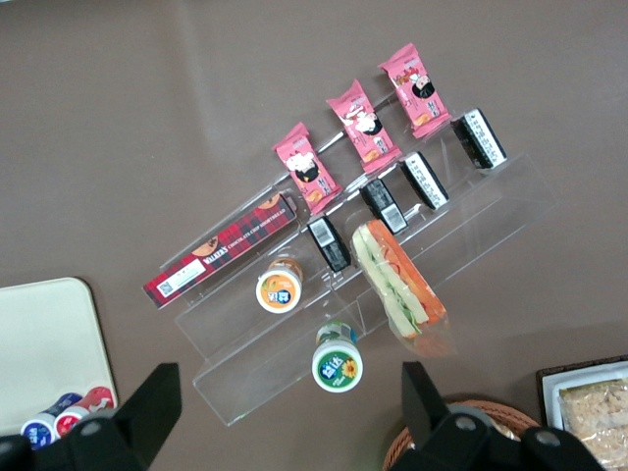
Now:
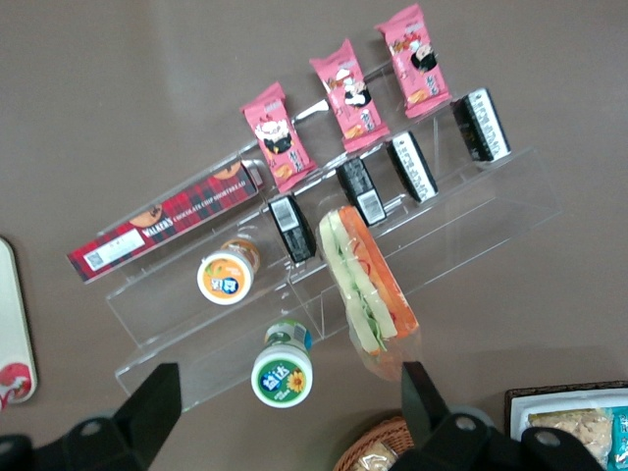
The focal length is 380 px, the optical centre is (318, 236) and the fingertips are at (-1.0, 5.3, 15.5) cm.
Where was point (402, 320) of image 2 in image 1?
[432, 307]
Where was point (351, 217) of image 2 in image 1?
[378, 228]
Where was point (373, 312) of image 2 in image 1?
[406, 304]
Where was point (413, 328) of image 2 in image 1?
[441, 313]
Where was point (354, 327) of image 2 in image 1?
[392, 318]
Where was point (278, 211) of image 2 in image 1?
[316, 230]
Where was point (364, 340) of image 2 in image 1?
[402, 327]
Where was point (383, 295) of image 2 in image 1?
[413, 289]
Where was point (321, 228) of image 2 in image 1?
[354, 240]
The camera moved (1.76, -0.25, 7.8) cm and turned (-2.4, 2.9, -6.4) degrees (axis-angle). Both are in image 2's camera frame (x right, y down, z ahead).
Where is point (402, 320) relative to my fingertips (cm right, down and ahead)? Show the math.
Match in image 1: (432, 307)
Lens distortion: small
Without the rotation = (432, 307) rotated by (2.4, -2.9, 6.4) degrees = (403, 301)
Disparity in y = 301 − 320 = -19 px
Pixels from centre = 301 − 236 = 65 px
Depth = (focal length × move down − pixels from centre × move ahead) / disparity = (380 × (-0.25) − 65 × 7.8) / (-19) = (-95 − 507) / (-19) = -602 / (-19) = 31.7 cm
Right of the camera = (x − centre x) × depth / focal length = (402 − 318) × 31.7 / 380 = 7.0 cm
Down from the camera = (y − centre y) × depth / focal length = (320 − 236) × 31.7 / 380 = 7.0 cm
Offset = (right, down, depth) − fingertips = (7.0, 7.0, 31.7) − (-1.0, 5.3, 15.5) = (8.0, 1.7, 16.2) cm
Between the fingers? no
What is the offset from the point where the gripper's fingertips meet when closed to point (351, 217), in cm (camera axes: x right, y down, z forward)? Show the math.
Match in image 1: (378, 228)
Lens distortion: small
Without the rotation = (378, 228) rotated by (2.4, -2.9, 6.4) degrees = (360, 218)
Disparity in x = 360 − 351 = 9 px, too small to triangulate
Estimated depth ≈ 37.5 cm
Right of the camera = (x − centre x) × depth / focal length = (351 − 318) × 37.5 / 380 = 3.3 cm
Down from the camera = (y − centre y) × depth / focal length = (217 − 236) × 37.5 / 380 = -1.9 cm
Offset = (right, down, depth) − fingertips = (3.3, -1.9, 37.5) − (-1.0, 5.3, 15.5) = (4.3, -7.2, 22.0) cm
Between the fingers? no
